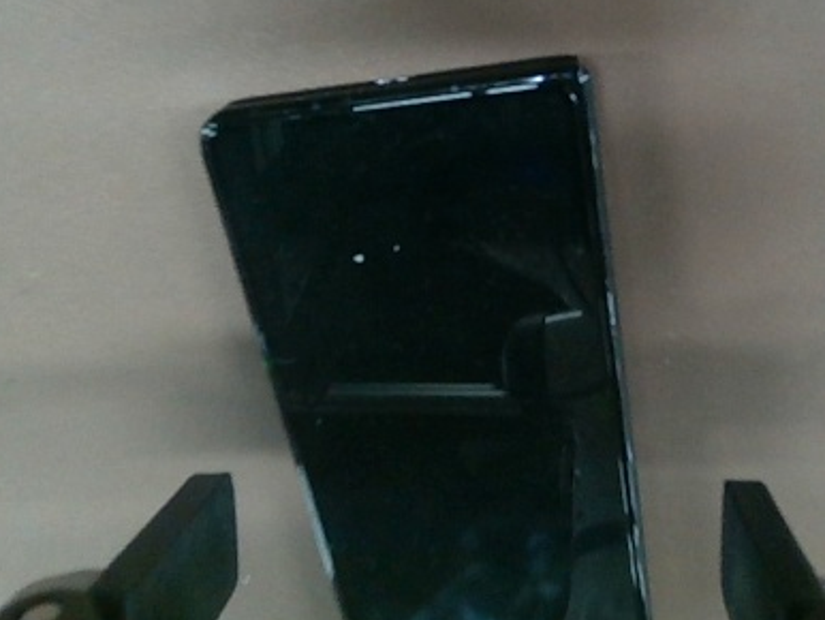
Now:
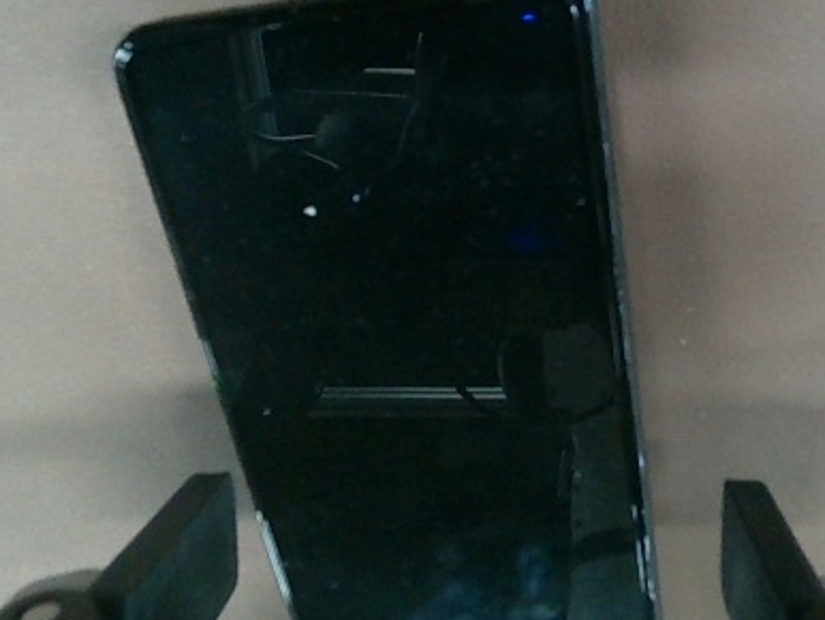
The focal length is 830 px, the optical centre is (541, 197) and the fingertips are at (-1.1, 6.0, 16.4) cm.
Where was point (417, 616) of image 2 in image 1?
[443, 592]
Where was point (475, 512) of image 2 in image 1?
[490, 502]
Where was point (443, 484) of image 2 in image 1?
[463, 479]
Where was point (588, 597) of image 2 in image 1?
[588, 580]
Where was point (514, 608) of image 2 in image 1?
[524, 584]
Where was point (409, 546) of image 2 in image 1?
[436, 531]
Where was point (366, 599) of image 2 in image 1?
[399, 579]
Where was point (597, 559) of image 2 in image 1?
[595, 548]
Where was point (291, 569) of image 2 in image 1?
[334, 548]
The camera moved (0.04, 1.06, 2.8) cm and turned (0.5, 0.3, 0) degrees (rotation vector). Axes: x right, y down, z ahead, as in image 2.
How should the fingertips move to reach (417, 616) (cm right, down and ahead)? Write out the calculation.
Same point in image 1: (443, 592)
Lens distortion: small
Without the rotation = (443, 592) rotated by (-0.5, -0.3, 0) degrees = (438, 601)
Shift in x = 438 - 417 = 21 px
Pixels from centre = 438 - 541 = -103 px
Depth = (focal length * move right - pixels from centre * move ahead) / shift = (830 * 0.04 - (-103) * 2.8) / 21 = (33.2 - (-288.4)) / 21 = 321.6 / 21 = 15.3 cm
Right of the camera = (x - centre x) * depth / focal length = (417 - 541) * 15.3 / 830 = -2.3 cm
Down from the camera = (y - centre y) * depth / focal length = (616 - 197) * 15.3 / 830 = 7.7 cm
From the fingertips = (right, down, depth) - fingertips = (-2.3, 7.7, 15.3) - (-1.1, 6.0, 16.4) = (-1.2, 1.7, -1.1) cm
Between the fingers? maybe
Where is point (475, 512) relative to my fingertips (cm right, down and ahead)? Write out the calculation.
Same point in image 1: (490, 502)
Lens distortion: small, but the point shifts too little to triangulate reliably
Depth by eye ~ 15.1 cm
Right of the camera = (x - centre x) * depth / focal length = (475 - 541) * 15.1 / 830 = -1.2 cm
Down from the camera = (y - centre y) * depth / focal length = (512 - 197) * 15.1 / 830 = 5.7 cm
From the fingertips = (right, down, depth) - fingertips = (-1.2, 5.7, 15.1) - (-1.1, 6.0, 16.4) = (-0.1, -0.3, -1.3) cm
Between the fingers? yes
